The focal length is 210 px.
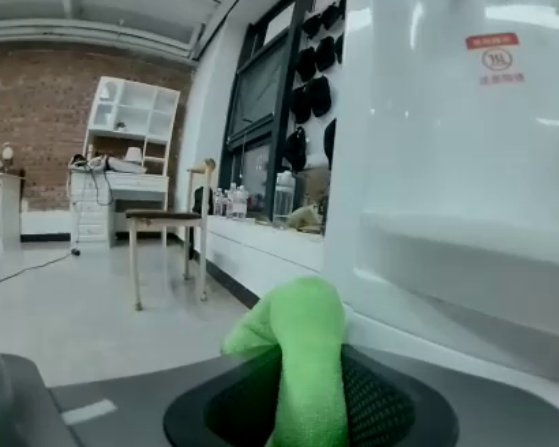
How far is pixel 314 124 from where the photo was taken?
1127mm

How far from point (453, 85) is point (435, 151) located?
47 millimetres

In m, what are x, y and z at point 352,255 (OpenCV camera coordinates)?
(0.041, 0.018, 0.110)

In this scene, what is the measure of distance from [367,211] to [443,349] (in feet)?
0.258

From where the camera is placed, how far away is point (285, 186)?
837 millimetres

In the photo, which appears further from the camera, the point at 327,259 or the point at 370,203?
the point at 327,259

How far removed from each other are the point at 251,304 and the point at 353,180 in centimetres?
90.1

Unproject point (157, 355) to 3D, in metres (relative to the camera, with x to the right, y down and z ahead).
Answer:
(-0.397, 0.396, 0.534)

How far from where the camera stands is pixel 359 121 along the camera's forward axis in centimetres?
11.1

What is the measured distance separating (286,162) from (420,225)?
1.276 meters

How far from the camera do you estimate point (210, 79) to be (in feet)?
6.133

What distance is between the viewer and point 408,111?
108mm

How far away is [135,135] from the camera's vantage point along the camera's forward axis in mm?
2277

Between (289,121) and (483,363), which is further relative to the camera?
(289,121)

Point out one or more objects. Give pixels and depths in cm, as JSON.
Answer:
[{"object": "green cloth", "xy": [301, 379], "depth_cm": 7.6}]

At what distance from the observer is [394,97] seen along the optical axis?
108mm

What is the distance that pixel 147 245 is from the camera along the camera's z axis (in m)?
2.207

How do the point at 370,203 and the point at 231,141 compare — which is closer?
the point at 370,203
